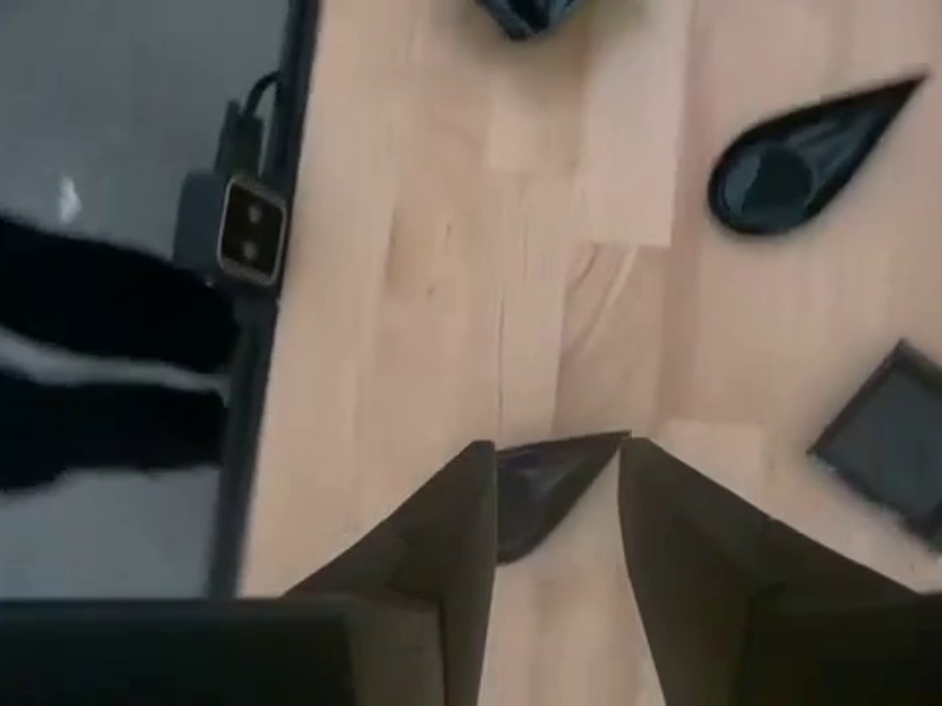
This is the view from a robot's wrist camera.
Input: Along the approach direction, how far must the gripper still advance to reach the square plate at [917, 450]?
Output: about 13.3 centimeters
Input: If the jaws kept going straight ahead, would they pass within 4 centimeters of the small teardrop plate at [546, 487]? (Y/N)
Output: N
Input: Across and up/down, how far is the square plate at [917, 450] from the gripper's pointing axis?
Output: 16.0 centimeters to the right, then 7.1 centimeters down
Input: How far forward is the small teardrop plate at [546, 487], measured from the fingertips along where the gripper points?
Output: about 14.2 centimeters
